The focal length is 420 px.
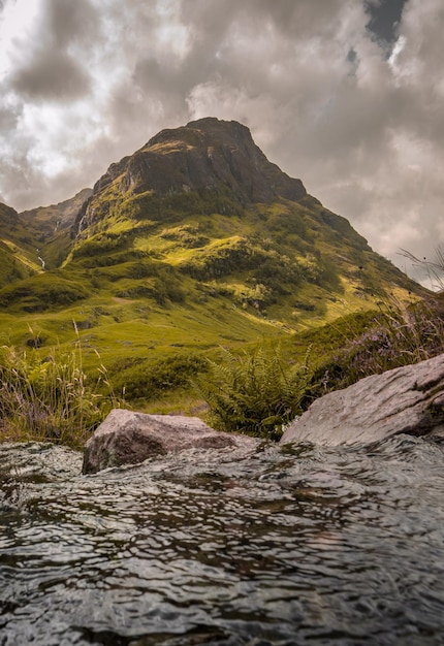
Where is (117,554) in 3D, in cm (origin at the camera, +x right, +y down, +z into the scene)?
(-72, 158, 284)

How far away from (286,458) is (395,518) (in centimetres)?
266

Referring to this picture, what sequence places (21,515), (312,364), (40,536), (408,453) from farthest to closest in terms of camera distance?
1. (312,364)
2. (408,453)
3. (21,515)
4. (40,536)

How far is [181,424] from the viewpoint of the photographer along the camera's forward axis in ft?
26.0

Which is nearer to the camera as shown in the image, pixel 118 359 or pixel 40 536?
pixel 40 536

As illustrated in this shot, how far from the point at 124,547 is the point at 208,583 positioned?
0.89m

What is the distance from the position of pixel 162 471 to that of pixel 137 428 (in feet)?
4.41

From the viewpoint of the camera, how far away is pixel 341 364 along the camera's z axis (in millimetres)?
9766

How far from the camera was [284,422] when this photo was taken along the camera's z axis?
29.5ft

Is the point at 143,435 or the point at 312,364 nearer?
the point at 143,435

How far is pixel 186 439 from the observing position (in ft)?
23.9

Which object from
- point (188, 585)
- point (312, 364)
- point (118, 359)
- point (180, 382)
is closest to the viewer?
point (188, 585)

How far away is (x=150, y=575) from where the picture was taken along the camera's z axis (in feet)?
8.18

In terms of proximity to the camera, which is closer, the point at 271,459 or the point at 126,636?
the point at 126,636

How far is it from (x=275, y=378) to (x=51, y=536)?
6.63 meters

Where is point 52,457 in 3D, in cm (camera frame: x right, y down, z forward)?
(-324, 257, 793)

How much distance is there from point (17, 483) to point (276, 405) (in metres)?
5.52

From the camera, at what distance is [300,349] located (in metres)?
15.9

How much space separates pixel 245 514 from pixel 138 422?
3971mm

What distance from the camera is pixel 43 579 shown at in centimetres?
253

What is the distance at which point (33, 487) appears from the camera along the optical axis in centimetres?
518

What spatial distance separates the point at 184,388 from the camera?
2088 cm

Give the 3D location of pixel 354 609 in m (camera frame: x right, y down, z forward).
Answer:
(0.64, 1.38, 2.00)
